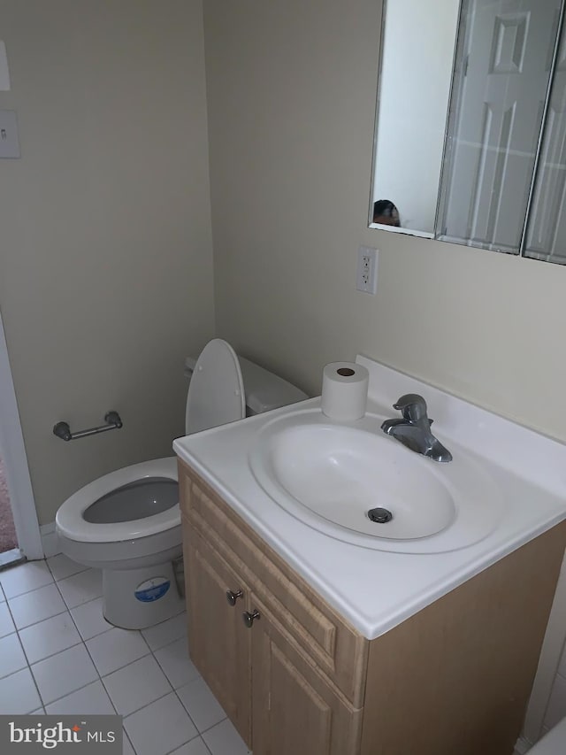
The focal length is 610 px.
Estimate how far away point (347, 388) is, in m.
1.459
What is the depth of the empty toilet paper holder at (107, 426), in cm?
214.1
